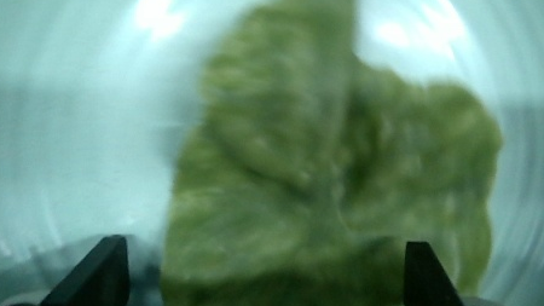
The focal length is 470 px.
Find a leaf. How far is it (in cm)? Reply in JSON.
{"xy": [329, 214], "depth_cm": 14.5}
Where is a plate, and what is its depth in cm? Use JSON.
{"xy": [16, 94], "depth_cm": 13.3}
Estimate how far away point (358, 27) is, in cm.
15.2
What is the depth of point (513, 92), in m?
0.16
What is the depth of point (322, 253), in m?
0.14
